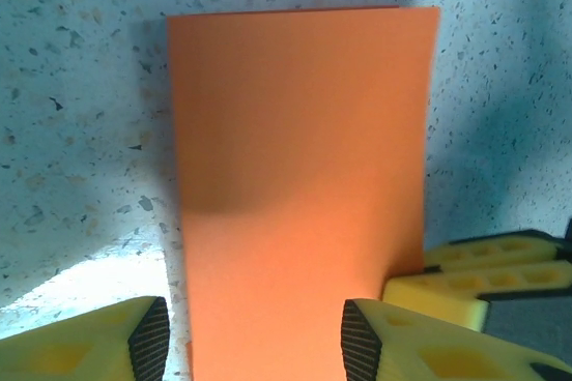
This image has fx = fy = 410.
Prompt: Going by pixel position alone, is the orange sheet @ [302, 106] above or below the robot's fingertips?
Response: above

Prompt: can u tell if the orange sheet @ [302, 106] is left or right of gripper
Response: right

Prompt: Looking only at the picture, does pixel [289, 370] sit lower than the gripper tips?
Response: yes

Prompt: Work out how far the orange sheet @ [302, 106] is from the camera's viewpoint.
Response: 12.0 centimeters

